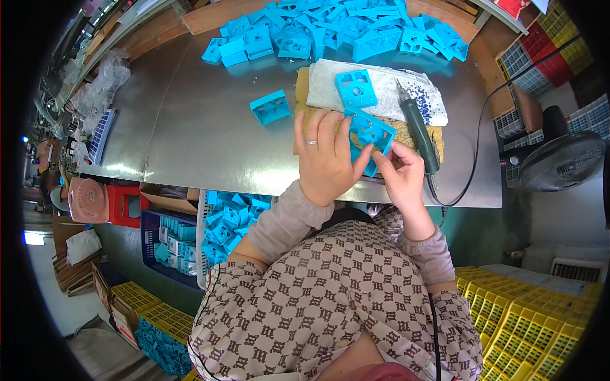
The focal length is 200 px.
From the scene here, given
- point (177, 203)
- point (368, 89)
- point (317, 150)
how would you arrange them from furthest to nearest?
point (177, 203) → point (368, 89) → point (317, 150)

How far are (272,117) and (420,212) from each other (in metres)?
0.396

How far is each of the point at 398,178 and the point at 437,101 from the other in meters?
0.342

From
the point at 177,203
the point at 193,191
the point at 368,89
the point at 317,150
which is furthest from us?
the point at 177,203

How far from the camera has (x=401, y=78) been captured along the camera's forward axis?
43.3cm

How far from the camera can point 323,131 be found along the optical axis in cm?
23.8

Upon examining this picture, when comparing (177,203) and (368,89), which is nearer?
(368,89)

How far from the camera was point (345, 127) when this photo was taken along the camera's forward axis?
0.261 m

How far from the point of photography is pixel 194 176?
0.457 m

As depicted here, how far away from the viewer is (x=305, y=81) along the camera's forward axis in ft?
1.471

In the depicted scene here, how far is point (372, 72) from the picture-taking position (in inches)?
17.22

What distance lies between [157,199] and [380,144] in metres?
1.511

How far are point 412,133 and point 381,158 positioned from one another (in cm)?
22.2

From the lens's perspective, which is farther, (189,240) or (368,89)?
(189,240)

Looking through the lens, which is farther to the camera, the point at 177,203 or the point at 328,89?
the point at 177,203

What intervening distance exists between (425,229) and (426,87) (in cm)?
38.9

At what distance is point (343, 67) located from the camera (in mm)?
438

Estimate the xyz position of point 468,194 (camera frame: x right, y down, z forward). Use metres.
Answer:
(0.408, 0.026, 0.430)

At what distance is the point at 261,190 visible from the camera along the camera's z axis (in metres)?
0.453

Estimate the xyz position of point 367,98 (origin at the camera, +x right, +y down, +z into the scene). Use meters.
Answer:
(0.108, -0.200, 0.415)

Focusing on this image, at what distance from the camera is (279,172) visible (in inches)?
18.02

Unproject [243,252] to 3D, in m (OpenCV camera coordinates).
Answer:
(-0.148, 0.127, 0.335)

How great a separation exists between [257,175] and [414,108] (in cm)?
41.4
